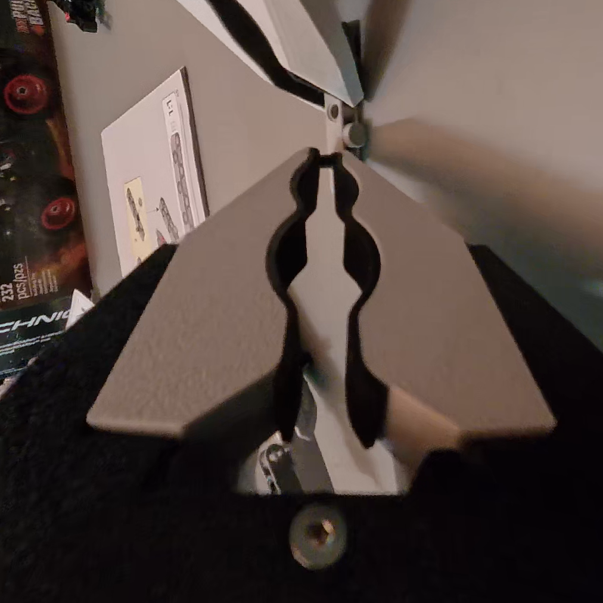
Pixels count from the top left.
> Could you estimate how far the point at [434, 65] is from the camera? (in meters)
0.123 m
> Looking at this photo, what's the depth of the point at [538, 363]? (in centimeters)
7.5 cm
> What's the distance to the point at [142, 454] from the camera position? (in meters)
0.067 m
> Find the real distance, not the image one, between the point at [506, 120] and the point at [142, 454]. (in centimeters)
10.7 cm
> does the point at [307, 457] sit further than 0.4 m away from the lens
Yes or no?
No
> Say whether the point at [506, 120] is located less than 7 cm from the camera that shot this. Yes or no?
No
